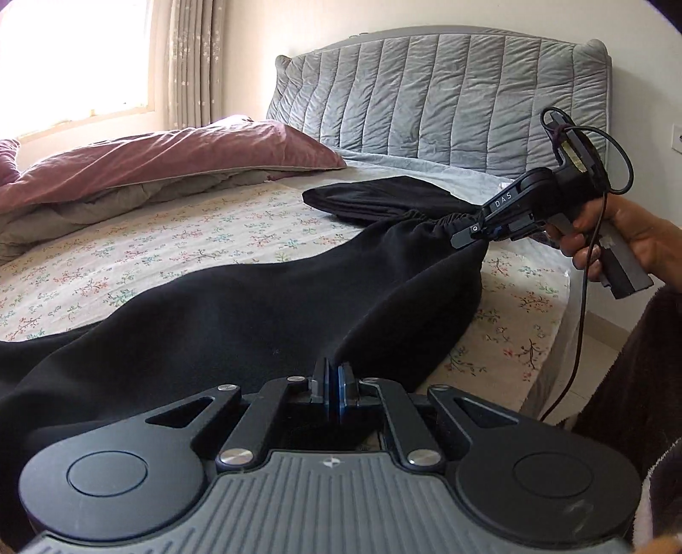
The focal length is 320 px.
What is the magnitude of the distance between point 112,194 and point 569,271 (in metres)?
0.97

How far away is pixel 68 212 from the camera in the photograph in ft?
1.78

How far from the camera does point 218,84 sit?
7.040 feet

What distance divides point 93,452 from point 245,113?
2.61 metres

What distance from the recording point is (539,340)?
0.26 meters

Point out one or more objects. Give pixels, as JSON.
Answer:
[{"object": "black fleece pants", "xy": [264, 315]}]

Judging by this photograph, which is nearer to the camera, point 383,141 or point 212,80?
point 383,141

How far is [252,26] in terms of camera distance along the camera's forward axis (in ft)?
5.67

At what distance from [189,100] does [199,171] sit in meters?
1.88

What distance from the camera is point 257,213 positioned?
2.054 ft

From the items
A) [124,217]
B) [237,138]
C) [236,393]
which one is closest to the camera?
[236,393]

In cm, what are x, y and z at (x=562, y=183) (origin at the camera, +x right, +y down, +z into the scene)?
(23.6, -11.1, 24.7)

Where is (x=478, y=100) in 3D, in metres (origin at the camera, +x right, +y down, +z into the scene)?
(0.511, -0.666, 0.874)

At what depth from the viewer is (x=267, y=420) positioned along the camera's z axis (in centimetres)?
7.3

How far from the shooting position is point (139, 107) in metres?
1.89

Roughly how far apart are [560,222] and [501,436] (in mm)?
313

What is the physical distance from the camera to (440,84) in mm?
958

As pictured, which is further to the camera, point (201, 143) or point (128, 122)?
point (128, 122)
